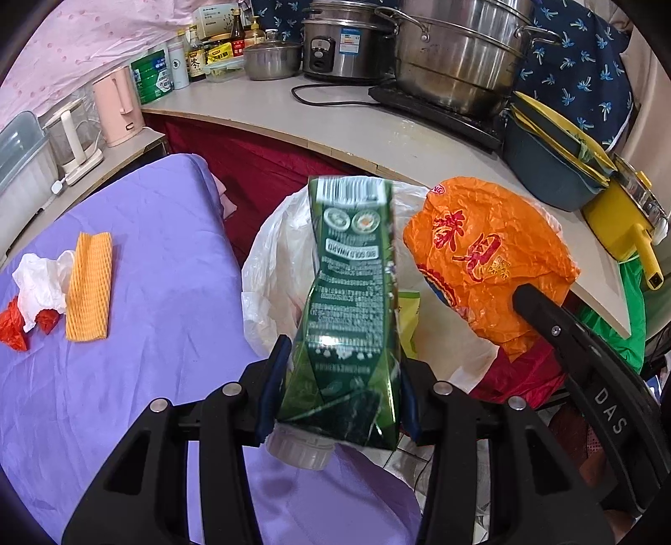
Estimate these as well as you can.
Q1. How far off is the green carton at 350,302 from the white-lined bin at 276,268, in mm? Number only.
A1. 152

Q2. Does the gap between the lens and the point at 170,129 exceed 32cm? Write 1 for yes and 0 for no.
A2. 1

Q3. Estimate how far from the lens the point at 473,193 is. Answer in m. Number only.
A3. 0.161

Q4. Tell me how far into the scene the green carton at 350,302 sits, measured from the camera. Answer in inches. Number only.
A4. 3.5

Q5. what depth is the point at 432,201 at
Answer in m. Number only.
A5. 0.186

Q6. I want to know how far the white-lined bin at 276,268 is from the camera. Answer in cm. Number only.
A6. 22.8

